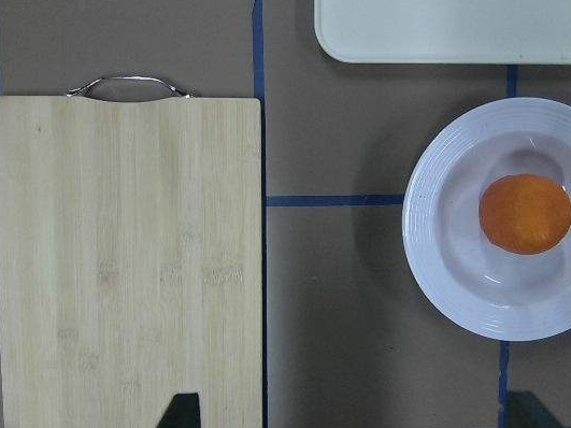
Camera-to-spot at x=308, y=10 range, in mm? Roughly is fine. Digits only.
461
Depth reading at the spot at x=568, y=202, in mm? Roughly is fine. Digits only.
412
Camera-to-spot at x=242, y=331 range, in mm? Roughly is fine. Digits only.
464
